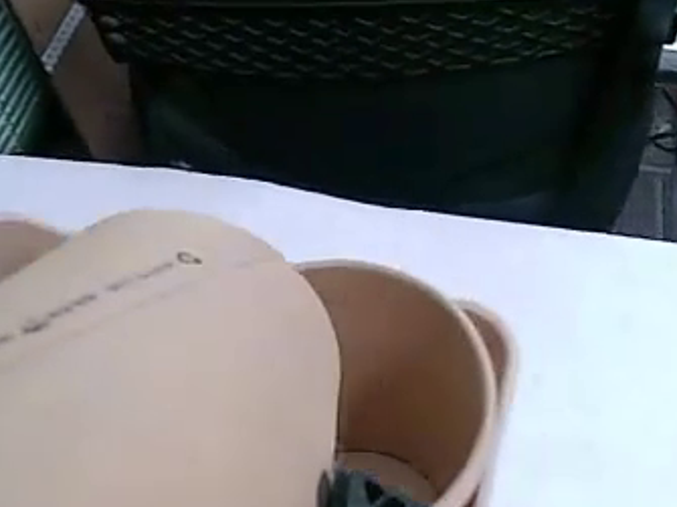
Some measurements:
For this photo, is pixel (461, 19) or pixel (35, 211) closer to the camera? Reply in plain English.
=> Of pixel (461, 19) and pixel (35, 211), the shallower in depth is pixel (35, 211).
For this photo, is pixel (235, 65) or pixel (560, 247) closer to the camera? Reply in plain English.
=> Of pixel (235, 65) and pixel (560, 247), the shallower in depth is pixel (560, 247).
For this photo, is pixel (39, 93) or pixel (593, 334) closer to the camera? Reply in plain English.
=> Of pixel (39, 93) and pixel (593, 334), the shallower in depth is pixel (593, 334).
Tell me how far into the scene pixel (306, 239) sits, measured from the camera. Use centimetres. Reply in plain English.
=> Measured from the camera, pixel (306, 239) is 43.3 cm away.
